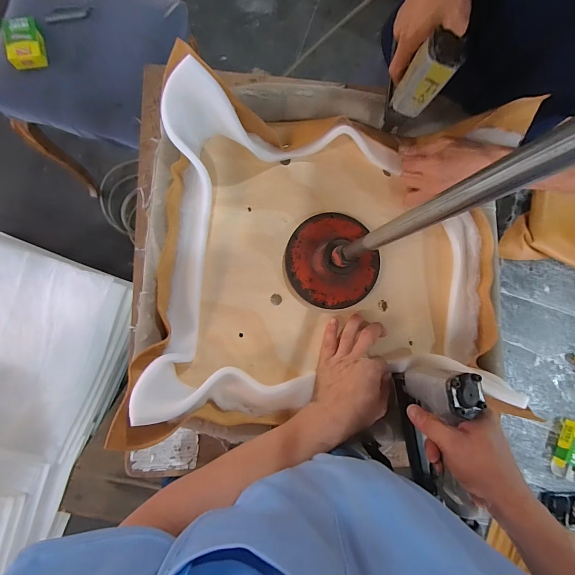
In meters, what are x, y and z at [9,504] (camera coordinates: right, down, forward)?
(-0.693, 0.542, 0.794)

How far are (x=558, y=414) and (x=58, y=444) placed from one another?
59.35 inches

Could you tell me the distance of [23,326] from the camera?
104.3cm

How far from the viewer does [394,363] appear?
50.0 cm

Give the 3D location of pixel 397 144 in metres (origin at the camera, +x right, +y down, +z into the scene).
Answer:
(0.172, -0.222, 0.506)

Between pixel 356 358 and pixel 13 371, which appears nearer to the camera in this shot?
pixel 356 358

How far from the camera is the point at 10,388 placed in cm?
106.9

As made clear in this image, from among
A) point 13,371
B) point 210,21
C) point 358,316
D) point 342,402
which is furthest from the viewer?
point 210,21

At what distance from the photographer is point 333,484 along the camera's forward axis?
294 mm

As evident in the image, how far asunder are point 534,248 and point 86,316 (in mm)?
1366

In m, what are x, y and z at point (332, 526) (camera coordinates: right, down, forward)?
(0.033, 0.174, 0.236)

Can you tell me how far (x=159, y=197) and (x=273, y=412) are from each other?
1.138 feet

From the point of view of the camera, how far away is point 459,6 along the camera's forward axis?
38.1 centimetres

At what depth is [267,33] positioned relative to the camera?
1.689 m

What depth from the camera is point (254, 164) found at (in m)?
0.498

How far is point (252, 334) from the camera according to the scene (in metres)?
0.484

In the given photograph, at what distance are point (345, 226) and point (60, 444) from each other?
1.144 meters

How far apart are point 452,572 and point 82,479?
141.0 cm

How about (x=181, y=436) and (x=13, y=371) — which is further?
(x=13, y=371)

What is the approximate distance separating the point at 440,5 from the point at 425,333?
0.433m

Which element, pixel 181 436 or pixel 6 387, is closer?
pixel 181 436

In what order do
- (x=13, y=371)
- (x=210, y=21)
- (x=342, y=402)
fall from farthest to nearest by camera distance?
1. (x=210, y=21)
2. (x=13, y=371)
3. (x=342, y=402)

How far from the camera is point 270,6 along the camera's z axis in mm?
1653
